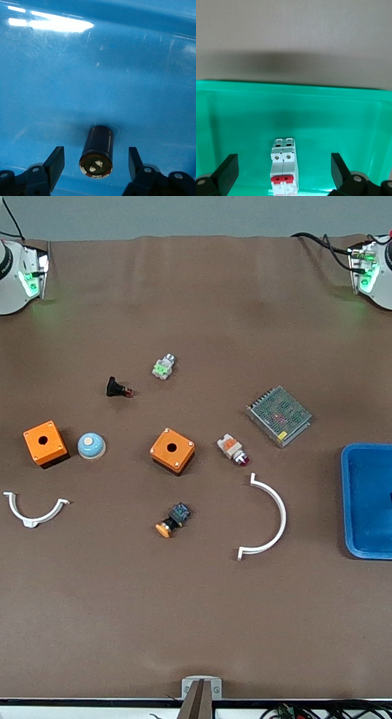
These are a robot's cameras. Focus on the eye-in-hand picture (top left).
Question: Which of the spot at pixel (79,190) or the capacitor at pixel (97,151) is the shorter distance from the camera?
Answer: The capacitor at pixel (97,151)

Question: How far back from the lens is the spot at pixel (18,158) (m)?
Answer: 0.206 metres

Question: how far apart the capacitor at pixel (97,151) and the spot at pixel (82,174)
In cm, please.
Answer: 8.7 centimetres

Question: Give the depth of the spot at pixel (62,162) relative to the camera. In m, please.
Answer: 0.153 metres

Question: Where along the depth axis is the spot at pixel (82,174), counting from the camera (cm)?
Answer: 20.6 centimetres

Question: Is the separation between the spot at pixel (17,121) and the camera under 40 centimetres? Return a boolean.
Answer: True

